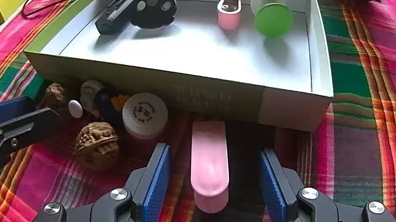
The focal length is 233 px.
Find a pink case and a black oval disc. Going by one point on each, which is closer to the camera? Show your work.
Pink case: at (209, 163), depth: about 10.6 cm
Black oval disc: at (152, 10), depth: about 20.8 cm
Compare the depths: 10.6 < 20.8
Answer: pink case
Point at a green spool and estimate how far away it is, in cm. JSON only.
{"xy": [272, 16], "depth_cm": 17.9}
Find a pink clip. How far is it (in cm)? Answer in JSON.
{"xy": [229, 11], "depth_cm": 20.0}
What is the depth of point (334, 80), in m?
0.16
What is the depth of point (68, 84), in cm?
17.0
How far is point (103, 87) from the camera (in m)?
0.14
